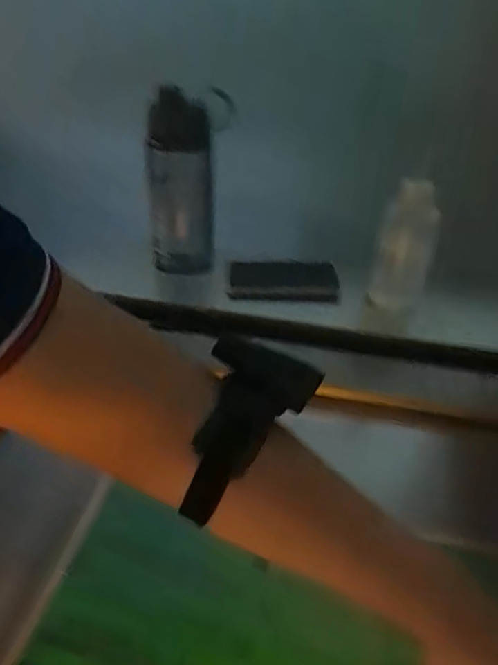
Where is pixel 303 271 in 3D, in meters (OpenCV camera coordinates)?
(0.076, -0.085, 0.731)

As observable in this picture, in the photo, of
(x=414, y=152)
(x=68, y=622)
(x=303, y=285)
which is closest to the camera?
(x=68, y=622)

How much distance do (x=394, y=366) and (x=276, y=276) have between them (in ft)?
0.685

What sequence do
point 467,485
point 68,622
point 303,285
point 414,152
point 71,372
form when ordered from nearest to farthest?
point 71,372
point 68,622
point 414,152
point 467,485
point 303,285

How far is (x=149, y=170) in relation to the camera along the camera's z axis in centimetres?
66.7

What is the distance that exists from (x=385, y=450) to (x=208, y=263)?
0.339 m

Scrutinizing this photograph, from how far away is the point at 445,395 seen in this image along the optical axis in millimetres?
633

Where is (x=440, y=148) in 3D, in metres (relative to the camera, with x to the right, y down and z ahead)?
(0.189, -0.181, 0.514)

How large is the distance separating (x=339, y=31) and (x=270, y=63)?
205mm

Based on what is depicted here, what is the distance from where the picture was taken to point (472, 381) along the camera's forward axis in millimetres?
638

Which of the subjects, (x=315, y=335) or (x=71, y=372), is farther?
(x=315, y=335)

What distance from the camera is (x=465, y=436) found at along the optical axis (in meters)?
0.612

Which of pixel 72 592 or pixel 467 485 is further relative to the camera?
pixel 467 485

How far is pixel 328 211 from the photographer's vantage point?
83.8cm

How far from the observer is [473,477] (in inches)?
24.66

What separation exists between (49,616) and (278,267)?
19.70 inches

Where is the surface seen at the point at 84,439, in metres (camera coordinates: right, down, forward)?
(-0.098, 0.064, 0.312)

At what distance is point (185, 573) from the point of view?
472 millimetres

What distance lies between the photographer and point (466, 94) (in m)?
0.379

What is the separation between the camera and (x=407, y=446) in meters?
0.635

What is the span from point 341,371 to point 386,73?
360 mm

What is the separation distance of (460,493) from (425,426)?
100mm
